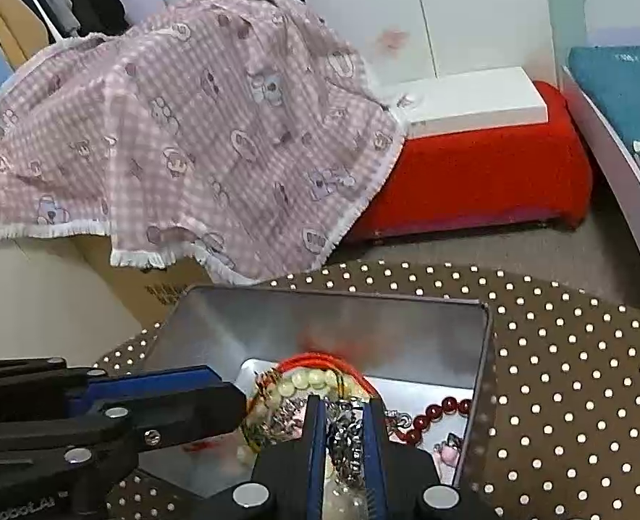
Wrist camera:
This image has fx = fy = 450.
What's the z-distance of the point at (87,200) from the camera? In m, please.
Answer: 0.841 metres
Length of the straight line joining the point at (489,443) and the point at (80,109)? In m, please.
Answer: 0.772 metres
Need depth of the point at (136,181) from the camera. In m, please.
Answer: 0.679 metres
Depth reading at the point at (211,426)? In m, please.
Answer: 0.139 metres
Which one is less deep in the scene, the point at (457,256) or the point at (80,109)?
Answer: the point at (80,109)
